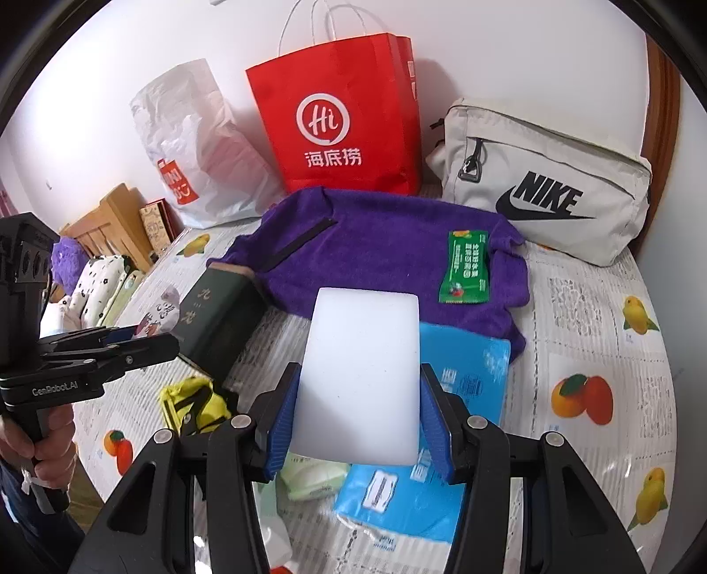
In this picture, how far from the camera is the small green sachet at (464, 267) (mm)?
Answer:
About 298 mm.
If you measured straight from the spot at (294, 141) to the small green sachet at (464, 267) with a ruler, what would you get (mm)?
Answer:
Around 315 mm.
Which has the lower depth value, the Nike pouch at (548, 185) or the blue tissue pack at (431, 500)?
Answer:
The blue tissue pack, it seems.
the camera and the spot at (363, 434) less than 130 mm apart? True or false?
Answer:
True
The purple towel at (389, 247): more than 600 mm from the lens or not? True or false?
Answer:
False
I want to know how far the pale green pack at (314, 479) is from the camera. Give it in mm.
Answer:
Estimated at 168 mm.
The spot at (351, 270) further away than the spot at (216, 350)? True or false?
Answer:
True
